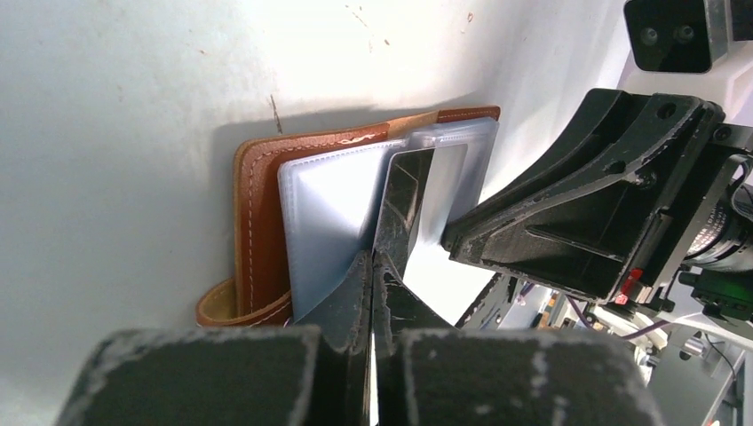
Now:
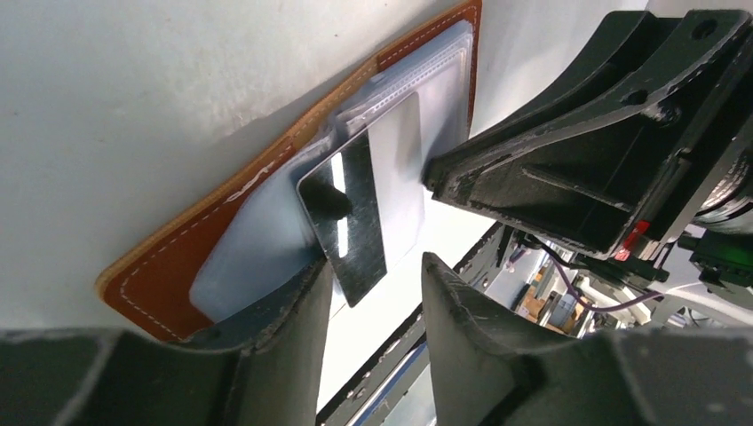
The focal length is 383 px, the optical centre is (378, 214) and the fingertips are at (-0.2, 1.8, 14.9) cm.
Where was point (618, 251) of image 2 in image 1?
[617, 296]
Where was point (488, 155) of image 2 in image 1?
[495, 221]
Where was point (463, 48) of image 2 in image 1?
[490, 133]
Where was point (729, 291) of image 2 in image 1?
[731, 324]
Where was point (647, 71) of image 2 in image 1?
[624, 143]
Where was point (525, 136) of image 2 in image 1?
[525, 202]
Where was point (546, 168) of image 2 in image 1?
[546, 227]
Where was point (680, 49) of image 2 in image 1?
[649, 126]
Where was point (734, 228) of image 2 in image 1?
[726, 267]
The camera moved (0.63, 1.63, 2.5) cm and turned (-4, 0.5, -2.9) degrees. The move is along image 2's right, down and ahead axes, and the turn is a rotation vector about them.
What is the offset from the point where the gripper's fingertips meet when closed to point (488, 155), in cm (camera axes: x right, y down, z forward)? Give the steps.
In image 1: (495, 221)
Lens distortion: small
Without the rotation = (495, 221) rotated by (4, -0.5, 2.9) degrees = (492, 200)
Disparity in y = 200 - 155 = 45 px
Pixels from centre = 200 - 214 = -14 px
Depth = (focal length · move down - pixels from centre · move ahead) / disparity = (383 · 1.63 - (-14) · 2.5) / 45 = (624.29 - (-35)) / 45 = 659.29 / 45 = 14.7 cm
Right of the camera = (x - centre x) · depth / focal length = (488 - 378) · 14.7 / 383 = 4.2 cm
Down from the camera = (y - centre y) · depth / focal length = (155 - 214) · 14.7 / 383 = -2.3 cm
Offset = (right, down, depth) - fingertips = (4.2, -2.3, 14.7) - (-0.2, 1.8, 14.9) = (4.4, -4.1, -0.2) cm
Between the fingers? no
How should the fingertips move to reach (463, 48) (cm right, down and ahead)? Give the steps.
In image 1: (490, 133)
Lens distortion: small
Without the rotation = (490, 133) rotated by (4, -0.5, 2.9) degrees = (493, 111)
Disparity in y = 111 - 48 = 63 px
Pixels from centre = 111 - 214 = -103 px
Depth = (focal length · move down - pixels from centre · move ahead) / disparity = (383 · 1.63 - (-103) · 2.5) / 63 = (624.29 - (-257.5)) / 63 = 881.79 / 63 = 14.0 cm
Right of the camera = (x - centre x) · depth / focal length = (463 - 378) · 14.0 / 383 = 3.1 cm
Down from the camera = (y - centre y) · depth / focal length = (48 - 214) · 14.0 / 383 = -6.1 cm
Offset = (right, down, depth) - fingertips = (3.1, -6.1, 14.0) - (-0.2, 1.8, 14.9) = (3.3, -7.9, -0.9) cm
Between the fingers? no
